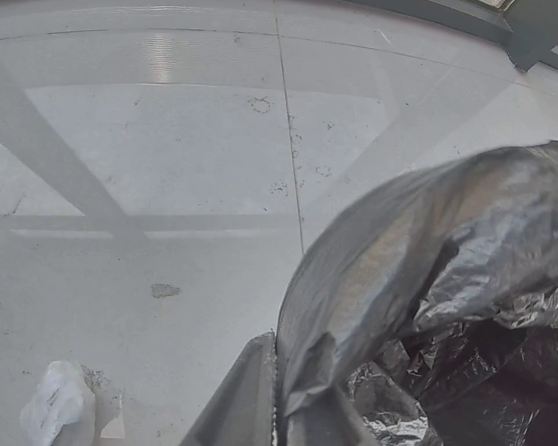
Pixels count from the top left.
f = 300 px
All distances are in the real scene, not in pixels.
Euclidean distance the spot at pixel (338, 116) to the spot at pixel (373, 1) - 32.0 cm
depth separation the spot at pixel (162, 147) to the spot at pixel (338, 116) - 7.1 cm
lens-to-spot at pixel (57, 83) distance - 33.7 cm
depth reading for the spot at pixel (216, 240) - 34.2 cm
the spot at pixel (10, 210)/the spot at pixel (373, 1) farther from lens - the spot at pixel (373, 1)
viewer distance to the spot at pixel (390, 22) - 51.9 cm
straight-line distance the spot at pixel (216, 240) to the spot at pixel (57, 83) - 32.3 cm
